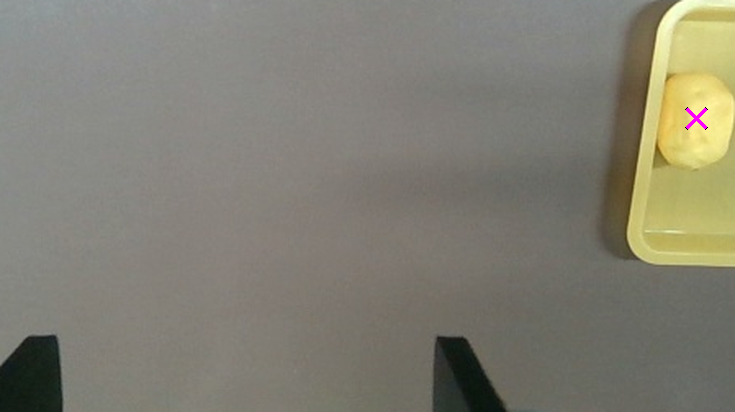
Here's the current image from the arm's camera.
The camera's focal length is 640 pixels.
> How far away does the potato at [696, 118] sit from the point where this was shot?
0.573 metres
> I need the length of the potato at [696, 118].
0.089 metres
